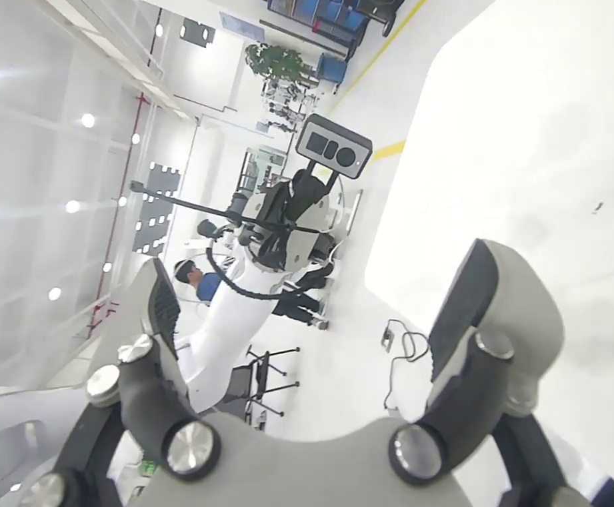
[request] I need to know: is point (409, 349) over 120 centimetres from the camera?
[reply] Yes.
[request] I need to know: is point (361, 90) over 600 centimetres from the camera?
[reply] No.
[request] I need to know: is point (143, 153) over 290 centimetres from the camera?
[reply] Yes.
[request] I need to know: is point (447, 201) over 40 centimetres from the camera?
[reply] Yes.
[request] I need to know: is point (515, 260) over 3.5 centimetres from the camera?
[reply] Yes.
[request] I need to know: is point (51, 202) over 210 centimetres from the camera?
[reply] Yes.
